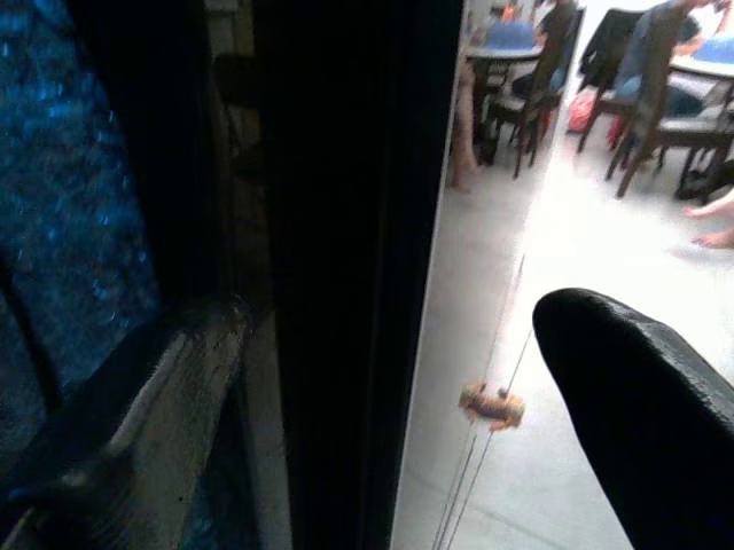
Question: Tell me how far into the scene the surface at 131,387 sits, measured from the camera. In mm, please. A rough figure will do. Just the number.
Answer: 63

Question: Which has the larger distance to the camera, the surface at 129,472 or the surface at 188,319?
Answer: surface at 188,319

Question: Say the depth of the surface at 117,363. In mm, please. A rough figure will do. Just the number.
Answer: 68

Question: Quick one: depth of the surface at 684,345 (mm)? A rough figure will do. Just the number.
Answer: 72

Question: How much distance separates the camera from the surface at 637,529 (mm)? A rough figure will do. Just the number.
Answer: 71

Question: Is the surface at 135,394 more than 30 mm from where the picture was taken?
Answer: yes

